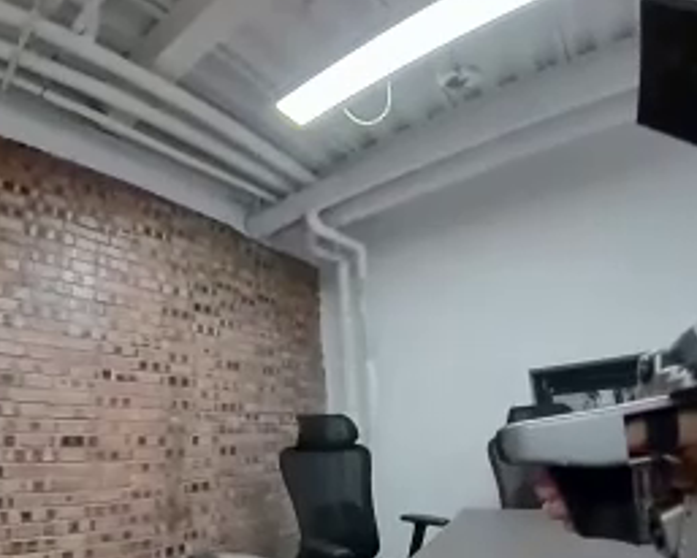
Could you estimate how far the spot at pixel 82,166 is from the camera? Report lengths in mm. 1628 millimeters
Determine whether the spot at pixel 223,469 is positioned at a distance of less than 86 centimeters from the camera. No
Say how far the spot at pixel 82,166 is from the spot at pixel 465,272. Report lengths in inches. 87.7 inches
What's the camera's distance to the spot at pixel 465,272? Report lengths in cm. 269.0 centimeters
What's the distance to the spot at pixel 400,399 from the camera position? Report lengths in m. 2.637 meters
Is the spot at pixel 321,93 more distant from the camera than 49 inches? Yes
